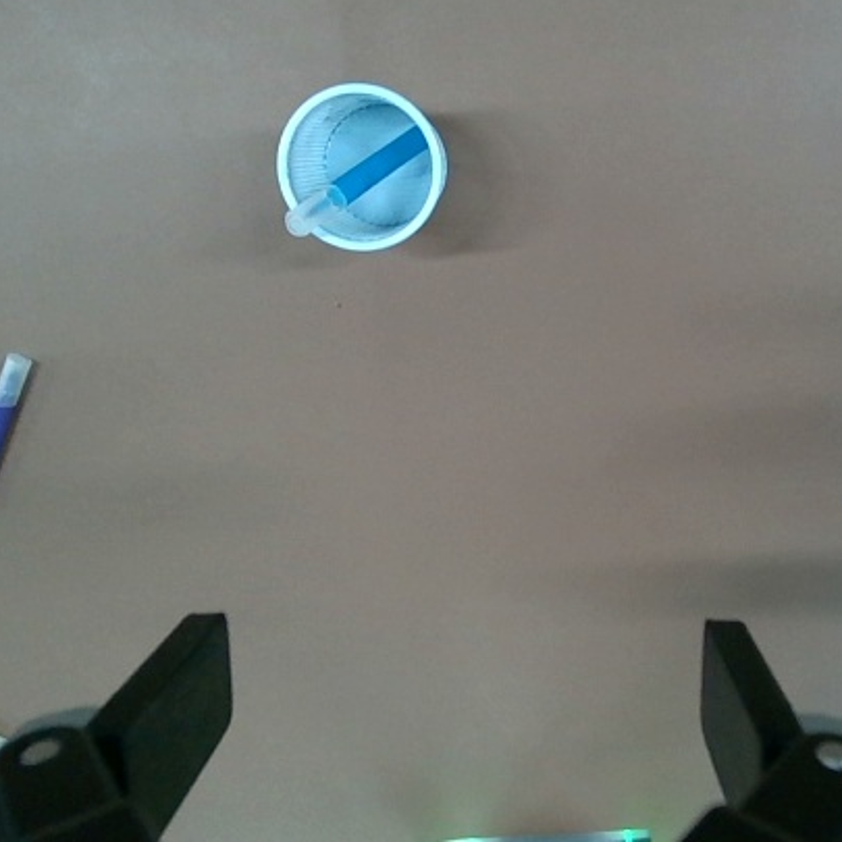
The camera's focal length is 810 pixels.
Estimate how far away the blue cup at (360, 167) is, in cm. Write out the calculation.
True size ≈ 9.5 cm
Edges: (277, 167), (448, 167)
Size in pixels = 448 - 277 = 171 px
Depth = focal length * true size / size in pixels = 810 * 9.5 / 171 = 45.0 cm
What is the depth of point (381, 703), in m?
0.631
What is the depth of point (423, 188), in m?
0.533
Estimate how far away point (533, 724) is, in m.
0.637
